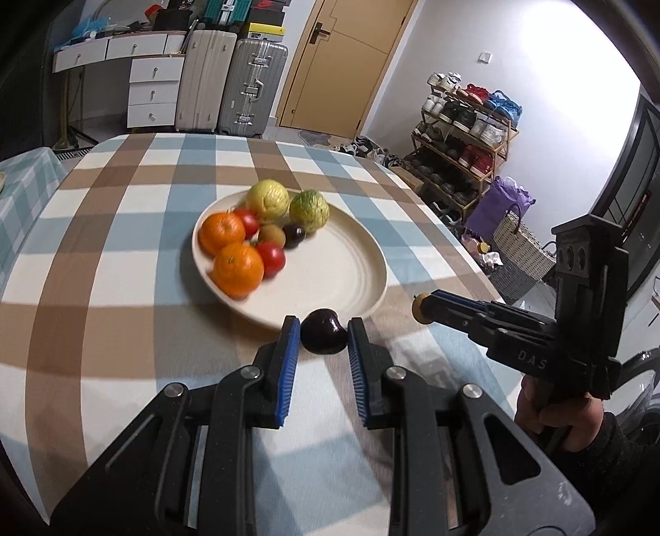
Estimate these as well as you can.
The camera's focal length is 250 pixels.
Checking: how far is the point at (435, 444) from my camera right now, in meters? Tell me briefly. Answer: It's about 0.04 meters away.
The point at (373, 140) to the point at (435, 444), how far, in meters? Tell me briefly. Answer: 3.00 meters
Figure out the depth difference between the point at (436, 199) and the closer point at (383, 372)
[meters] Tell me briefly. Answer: by 1.62 meters
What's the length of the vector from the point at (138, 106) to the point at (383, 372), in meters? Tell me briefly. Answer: It's about 2.01 meters.
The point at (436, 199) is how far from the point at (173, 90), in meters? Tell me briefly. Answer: Looks like 2.04 meters.
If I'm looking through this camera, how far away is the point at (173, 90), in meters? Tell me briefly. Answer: I'd say 1.22 meters.
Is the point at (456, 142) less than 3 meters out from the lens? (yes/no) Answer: yes
